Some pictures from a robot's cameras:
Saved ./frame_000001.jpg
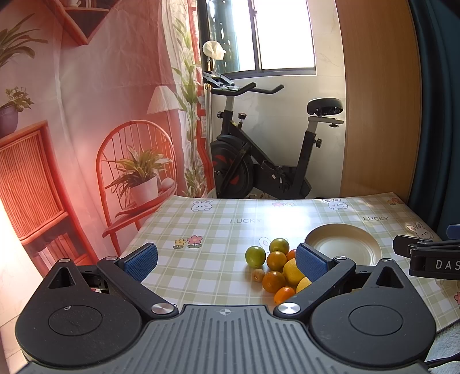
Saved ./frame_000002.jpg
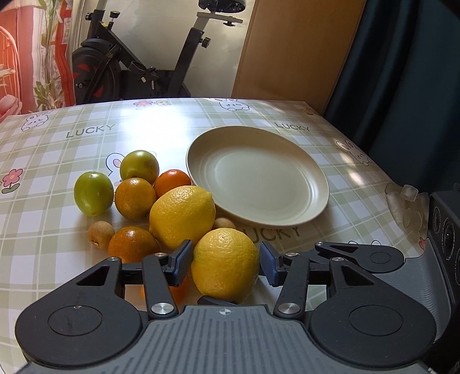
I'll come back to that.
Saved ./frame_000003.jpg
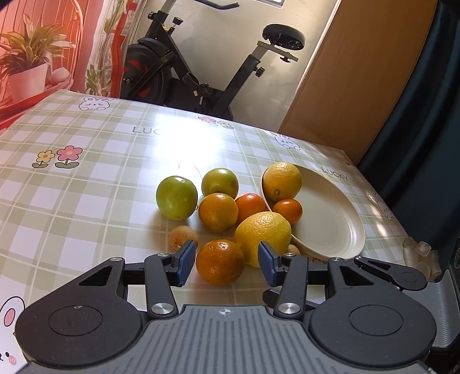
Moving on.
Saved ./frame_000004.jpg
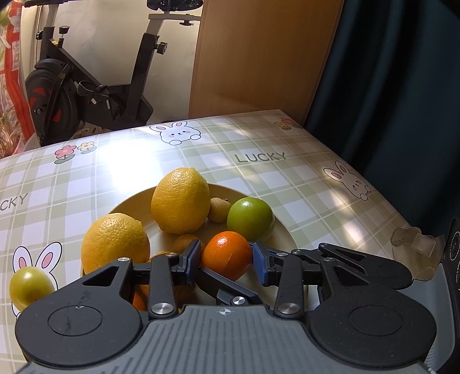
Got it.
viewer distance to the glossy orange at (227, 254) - 13.6 cm
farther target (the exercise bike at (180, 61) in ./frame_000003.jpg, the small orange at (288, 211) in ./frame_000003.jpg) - the exercise bike
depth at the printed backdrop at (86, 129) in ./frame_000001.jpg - 55.9 cm
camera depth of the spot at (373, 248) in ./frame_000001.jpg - 40.5 cm
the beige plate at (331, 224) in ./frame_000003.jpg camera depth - 31.1 cm
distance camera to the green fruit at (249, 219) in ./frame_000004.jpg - 18.3 cm
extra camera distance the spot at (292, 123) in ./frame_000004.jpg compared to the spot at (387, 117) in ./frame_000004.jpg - 14.0 cm
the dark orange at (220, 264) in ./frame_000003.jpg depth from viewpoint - 17.3 cm
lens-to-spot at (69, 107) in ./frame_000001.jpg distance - 48.4 cm
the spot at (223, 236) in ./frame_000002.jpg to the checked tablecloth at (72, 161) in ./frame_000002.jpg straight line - 25.0 cm
